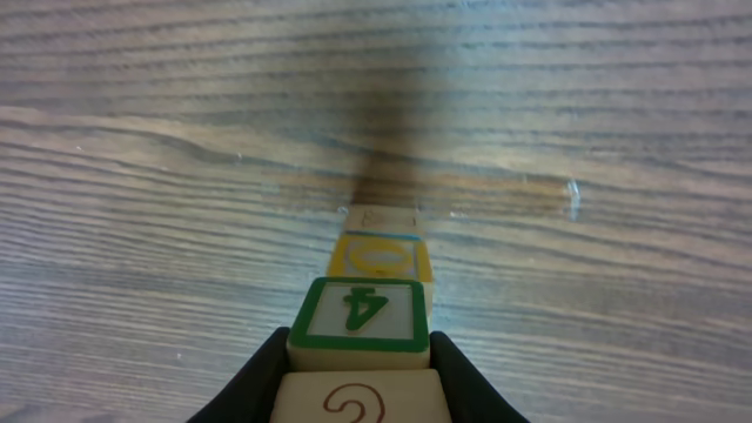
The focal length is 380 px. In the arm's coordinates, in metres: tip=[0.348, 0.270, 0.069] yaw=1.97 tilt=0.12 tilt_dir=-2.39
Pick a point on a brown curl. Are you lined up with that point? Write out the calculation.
Brown curl: pixel (357, 398)
Where the gripper would land: (380, 237)
Offset right in the picture ~ -0.002 m
Offset up in the picture ~ 0.007 m, ignoring height (the point only appears below the landing spot because of the viewpoint)
Picture right, in the arm's axes = (cos(yaw), sin(yaw)) = (cos(1.97), sin(1.97)) = (-0.389, 0.921)
Picture up, in the arm's axes = (-sin(yaw), cos(yaw)) = (-0.921, -0.389)
Move = offset right * picture right + offset up * picture up = -0.002 * (-0.389, 0.921) + 0.007 * (-0.921, -0.389) = (-0.006, -0.005) m
Goal = tip + move = (0.348, 0.270) + (-0.006, -0.005) = (0.342, 0.265) m
Distance to move = sqrt((-0.006)**2 + (-0.005)**2) = 0.008 m
Lined up (within 0.02 m)? 0.008 < 0.02, so yes
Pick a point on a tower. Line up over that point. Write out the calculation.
Tower: pixel (378, 255)
Where the gripper would land: (380, 237)
Offset right in the picture ~ 0.000 m
Offset up in the picture ~ 0.009 m, ignoring height (the point only appears below the landing spot because of the viewpoint)
Picture right, in the arm's axes = (cos(yaw), sin(yaw)) = (cos(1.97), sin(1.97)) = (-0.389, 0.921)
Picture up, in the arm's axes = (-sin(yaw), cos(yaw)) = (-0.921, -0.389)
Move = offset right * picture right + offset up * picture up = 0.000 * (-0.389, 0.921) + 0.009 * (-0.921, -0.389) = (-0.008, -0.004) m
Goal = tip + move = (0.348, 0.270) + (-0.008, -0.004) = (0.340, 0.266) m
Distance to move = sqrt((-0.008)**2 + (-0.004)**2) = 0.009 m
Lined up before moving (within 0.02 m)? 0.009 < 0.02, so yes
